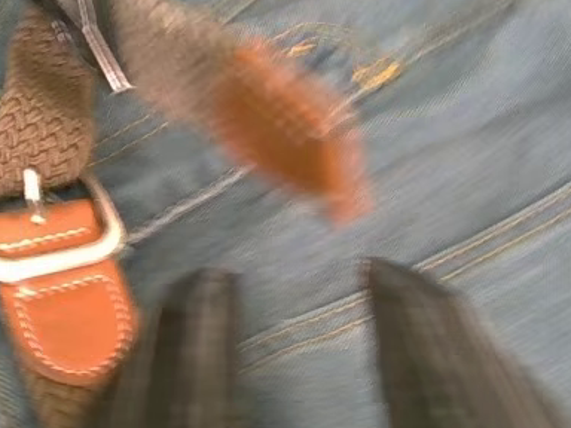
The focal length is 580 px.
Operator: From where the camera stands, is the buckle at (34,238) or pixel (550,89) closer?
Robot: The buckle at (34,238)
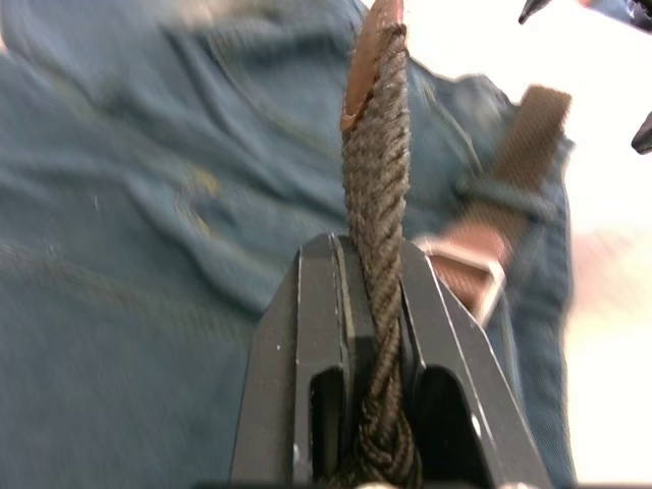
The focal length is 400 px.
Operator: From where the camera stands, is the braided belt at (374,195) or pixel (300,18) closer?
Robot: The braided belt at (374,195)
